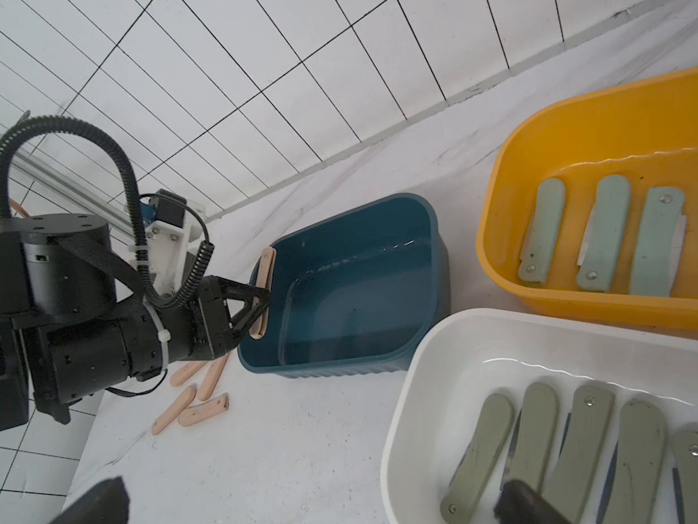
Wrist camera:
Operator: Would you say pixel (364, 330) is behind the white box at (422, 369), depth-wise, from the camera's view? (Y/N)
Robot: Y.
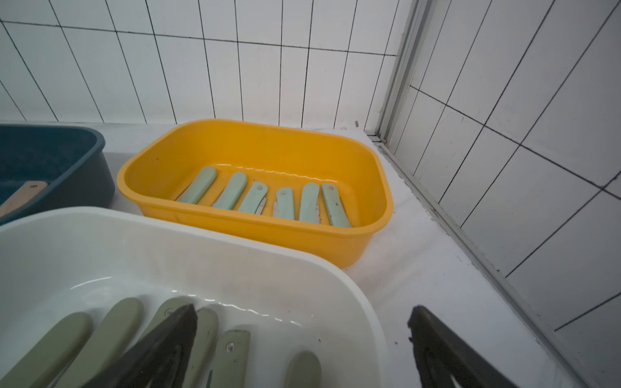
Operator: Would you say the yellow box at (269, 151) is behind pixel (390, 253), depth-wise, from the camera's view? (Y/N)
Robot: Y.
